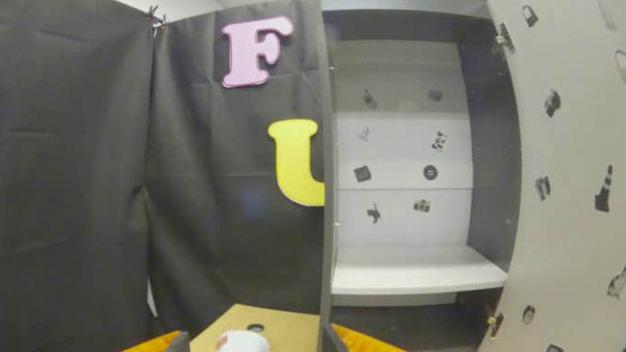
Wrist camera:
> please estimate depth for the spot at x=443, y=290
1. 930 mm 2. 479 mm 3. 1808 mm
2. 479 mm
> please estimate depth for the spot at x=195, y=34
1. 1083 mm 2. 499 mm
1. 1083 mm
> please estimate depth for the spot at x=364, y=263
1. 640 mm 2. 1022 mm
1. 640 mm
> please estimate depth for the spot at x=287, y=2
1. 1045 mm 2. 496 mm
1. 1045 mm
